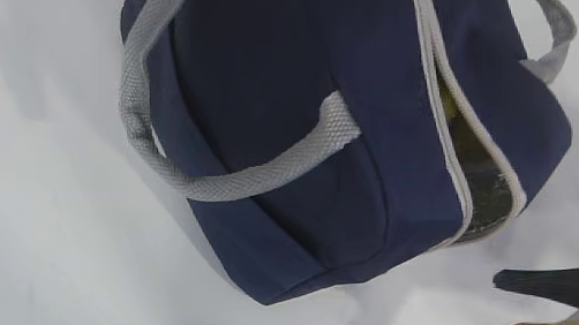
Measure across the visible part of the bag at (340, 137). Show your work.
True span ≈ 22.5 cm
Opposite edges: (128, 137), (570, 137)
Span in the image = 570 - 128 = 442 px
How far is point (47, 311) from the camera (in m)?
0.371
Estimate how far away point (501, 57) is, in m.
0.300
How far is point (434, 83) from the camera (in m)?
0.247
